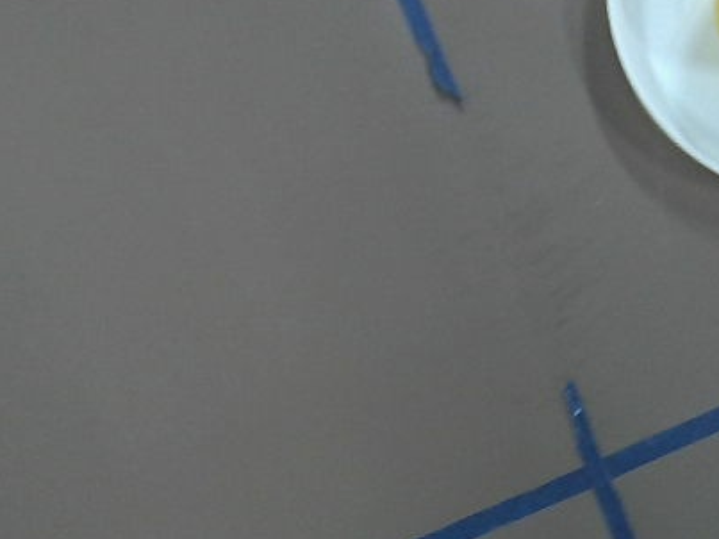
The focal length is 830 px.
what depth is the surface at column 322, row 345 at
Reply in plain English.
It's about 353 millimeters away.
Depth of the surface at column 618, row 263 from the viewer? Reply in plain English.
Roughly 356 millimeters from the viewpoint.
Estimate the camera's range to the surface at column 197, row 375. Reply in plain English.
Its depth is about 352 millimeters.
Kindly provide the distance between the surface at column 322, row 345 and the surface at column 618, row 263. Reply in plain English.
About 134 millimeters, straight-line.
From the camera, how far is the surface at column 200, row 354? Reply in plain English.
353 millimeters.
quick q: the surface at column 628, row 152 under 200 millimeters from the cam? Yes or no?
no
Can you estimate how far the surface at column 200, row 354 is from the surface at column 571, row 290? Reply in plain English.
My estimate is 161 millimeters.
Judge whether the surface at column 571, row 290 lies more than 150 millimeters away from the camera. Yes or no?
yes
